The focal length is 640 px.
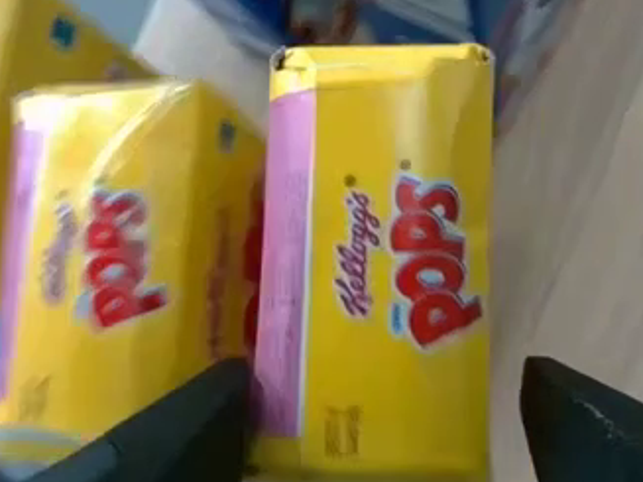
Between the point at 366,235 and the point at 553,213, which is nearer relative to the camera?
the point at 366,235

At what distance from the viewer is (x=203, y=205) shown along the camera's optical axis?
116 mm

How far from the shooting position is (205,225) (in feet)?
0.381

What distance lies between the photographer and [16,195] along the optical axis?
0.121 metres

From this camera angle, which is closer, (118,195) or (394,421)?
(394,421)

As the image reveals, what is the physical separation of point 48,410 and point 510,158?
0.166 metres

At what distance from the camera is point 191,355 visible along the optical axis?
4.39 inches

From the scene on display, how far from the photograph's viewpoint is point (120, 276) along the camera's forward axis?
0.358 ft

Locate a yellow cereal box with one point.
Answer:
(380, 272)

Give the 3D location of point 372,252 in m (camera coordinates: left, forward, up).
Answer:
(-0.008, 0.096, -0.002)

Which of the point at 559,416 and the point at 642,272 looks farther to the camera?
the point at 642,272

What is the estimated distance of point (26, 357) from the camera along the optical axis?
4.34 inches

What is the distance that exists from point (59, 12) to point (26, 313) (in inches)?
2.81

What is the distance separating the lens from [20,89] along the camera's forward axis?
13.7cm

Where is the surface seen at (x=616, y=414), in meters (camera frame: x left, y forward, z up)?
(-0.038, 0.079, -0.022)

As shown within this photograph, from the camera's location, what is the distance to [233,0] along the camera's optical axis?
20.2cm

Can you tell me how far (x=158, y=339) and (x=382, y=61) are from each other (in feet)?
0.193

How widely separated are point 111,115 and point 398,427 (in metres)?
0.074
